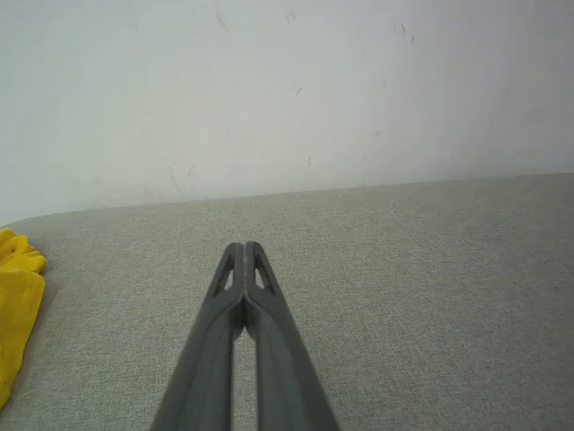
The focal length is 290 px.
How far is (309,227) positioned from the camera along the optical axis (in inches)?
14.61

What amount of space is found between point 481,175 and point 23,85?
0.873 m

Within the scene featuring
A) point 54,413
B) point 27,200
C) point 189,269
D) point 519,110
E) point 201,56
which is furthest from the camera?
point 519,110

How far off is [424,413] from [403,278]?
0.119 metres

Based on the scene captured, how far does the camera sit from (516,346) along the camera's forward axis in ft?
0.801

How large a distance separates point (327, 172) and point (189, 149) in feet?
0.885

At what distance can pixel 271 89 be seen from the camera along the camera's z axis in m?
0.490

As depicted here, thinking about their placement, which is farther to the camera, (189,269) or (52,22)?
(52,22)

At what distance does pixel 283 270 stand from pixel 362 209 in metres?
0.165

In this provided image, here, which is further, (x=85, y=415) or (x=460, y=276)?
(x=460, y=276)

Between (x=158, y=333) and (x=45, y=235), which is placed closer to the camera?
(x=158, y=333)

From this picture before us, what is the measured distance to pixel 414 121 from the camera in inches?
22.35

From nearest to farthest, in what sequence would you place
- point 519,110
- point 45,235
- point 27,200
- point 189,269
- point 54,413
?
point 54,413 → point 189,269 → point 45,235 → point 27,200 → point 519,110

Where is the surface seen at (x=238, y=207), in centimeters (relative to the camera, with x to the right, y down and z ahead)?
(-7.0, -1.1, 42.2)

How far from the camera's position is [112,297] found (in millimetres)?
267

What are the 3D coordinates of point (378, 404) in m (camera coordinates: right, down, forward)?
(0.061, 0.126, 0.206)

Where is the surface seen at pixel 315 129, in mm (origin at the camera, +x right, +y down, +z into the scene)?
(50, -155, 544)

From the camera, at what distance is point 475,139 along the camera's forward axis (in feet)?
2.010

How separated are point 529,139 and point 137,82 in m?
0.752

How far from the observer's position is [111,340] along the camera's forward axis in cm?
23.1

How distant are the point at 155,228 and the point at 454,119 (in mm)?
560

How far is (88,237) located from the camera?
35.3 cm

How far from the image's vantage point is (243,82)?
0.475 metres
